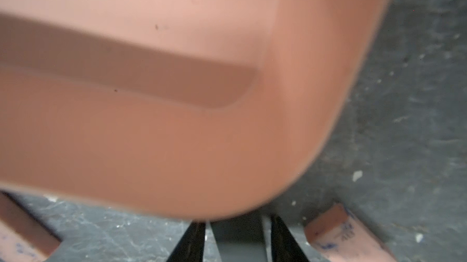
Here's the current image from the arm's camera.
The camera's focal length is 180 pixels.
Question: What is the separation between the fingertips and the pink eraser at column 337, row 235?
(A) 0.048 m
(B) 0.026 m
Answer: A

